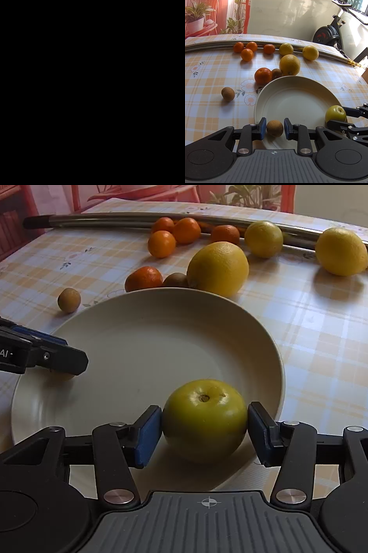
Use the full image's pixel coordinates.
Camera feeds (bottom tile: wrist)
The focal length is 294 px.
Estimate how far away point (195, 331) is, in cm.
24.7
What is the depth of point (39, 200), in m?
0.632
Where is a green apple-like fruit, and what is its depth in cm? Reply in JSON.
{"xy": [205, 413], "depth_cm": 12.3}
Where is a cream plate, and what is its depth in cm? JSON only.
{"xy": [160, 343], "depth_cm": 24.5}
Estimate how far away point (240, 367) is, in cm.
21.3
